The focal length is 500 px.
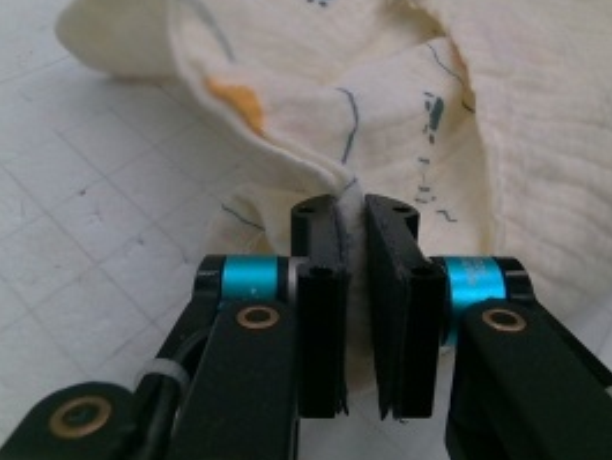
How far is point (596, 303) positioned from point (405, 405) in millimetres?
107

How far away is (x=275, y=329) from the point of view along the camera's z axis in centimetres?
6.8

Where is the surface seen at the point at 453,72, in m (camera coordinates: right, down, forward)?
(0.051, -0.054, 0.172)

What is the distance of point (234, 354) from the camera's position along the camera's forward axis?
0.208 feet

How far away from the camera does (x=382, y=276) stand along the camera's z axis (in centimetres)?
8.7

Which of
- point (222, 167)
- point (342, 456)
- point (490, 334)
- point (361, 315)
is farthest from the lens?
point (222, 167)

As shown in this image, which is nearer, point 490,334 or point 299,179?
point 490,334

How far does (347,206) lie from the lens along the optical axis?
109 mm

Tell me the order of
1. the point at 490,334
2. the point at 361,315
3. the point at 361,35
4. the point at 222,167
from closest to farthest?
the point at 490,334, the point at 361,315, the point at 222,167, the point at 361,35

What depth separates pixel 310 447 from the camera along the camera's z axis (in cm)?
12.1

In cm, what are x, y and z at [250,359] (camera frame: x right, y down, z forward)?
(-0.7, 1.6, 6.2)

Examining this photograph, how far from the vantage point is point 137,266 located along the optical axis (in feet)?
0.460

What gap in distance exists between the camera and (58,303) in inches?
5.15

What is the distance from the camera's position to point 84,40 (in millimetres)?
169

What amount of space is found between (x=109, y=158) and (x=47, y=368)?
0.226 feet

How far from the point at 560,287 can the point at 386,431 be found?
0.060 metres

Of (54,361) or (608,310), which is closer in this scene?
(54,361)

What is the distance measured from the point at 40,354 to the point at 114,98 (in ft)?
0.308

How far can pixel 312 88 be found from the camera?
0.148 meters

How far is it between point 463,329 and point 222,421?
0.037 m

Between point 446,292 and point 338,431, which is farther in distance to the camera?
point 338,431

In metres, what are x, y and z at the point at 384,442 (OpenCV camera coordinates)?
(0.019, 0.052, 0.125)
